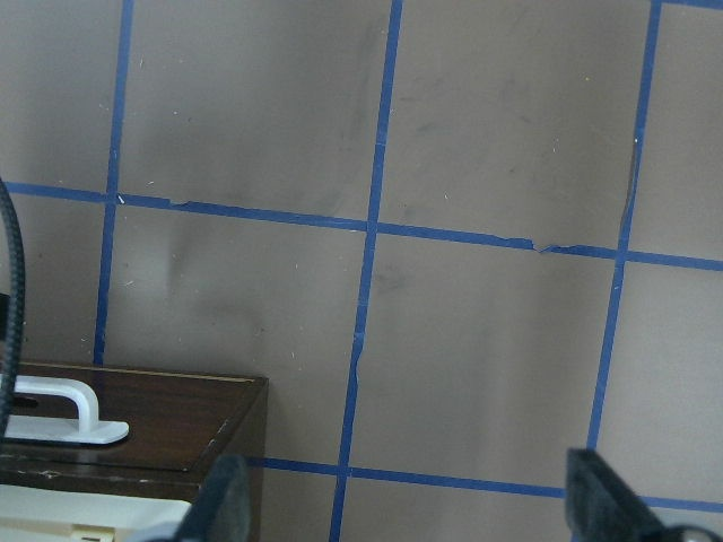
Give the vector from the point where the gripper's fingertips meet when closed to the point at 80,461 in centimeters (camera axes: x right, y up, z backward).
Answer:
(-17.8, -5.3, -14.7)

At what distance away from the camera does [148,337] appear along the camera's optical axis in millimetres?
499

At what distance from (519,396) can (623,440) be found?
113 mm

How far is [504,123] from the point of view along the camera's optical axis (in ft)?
1.588

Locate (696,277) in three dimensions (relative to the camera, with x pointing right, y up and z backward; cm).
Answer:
(31.8, -0.4, -49.8)

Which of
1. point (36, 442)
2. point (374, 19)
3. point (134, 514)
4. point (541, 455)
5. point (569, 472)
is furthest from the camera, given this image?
point (541, 455)

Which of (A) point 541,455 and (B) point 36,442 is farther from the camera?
(A) point 541,455

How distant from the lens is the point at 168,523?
0.941 feet

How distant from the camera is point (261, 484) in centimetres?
50.7

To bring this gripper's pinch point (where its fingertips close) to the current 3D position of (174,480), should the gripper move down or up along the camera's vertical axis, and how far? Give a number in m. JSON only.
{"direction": "down", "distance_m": 0.059}

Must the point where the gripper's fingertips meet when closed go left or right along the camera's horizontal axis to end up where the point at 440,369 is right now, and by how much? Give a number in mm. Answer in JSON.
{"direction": "right", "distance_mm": 62}

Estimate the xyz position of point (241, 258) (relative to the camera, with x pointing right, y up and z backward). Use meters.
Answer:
(-0.114, 0.014, -0.493)

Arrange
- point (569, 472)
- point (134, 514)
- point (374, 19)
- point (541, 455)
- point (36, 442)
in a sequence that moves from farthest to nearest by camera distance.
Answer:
point (541, 455), point (374, 19), point (36, 442), point (134, 514), point (569, 472)

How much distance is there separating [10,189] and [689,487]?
0.714m

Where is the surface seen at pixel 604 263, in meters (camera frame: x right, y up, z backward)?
(0.229, 0.009, -0.496)

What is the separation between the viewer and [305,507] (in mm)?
513

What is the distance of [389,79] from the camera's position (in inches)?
18.89

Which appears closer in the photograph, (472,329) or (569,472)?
(569,472)

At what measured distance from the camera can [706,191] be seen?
0.491 metres

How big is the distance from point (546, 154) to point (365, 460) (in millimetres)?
338

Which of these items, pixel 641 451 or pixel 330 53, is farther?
pixel 641 451

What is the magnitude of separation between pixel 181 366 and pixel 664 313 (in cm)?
46.5

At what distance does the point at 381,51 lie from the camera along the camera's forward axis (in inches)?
18.81

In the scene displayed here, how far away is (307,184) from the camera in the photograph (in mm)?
488

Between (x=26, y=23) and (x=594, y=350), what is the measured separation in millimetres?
609

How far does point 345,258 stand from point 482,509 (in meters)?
0.282

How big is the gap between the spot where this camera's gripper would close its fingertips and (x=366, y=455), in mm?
369
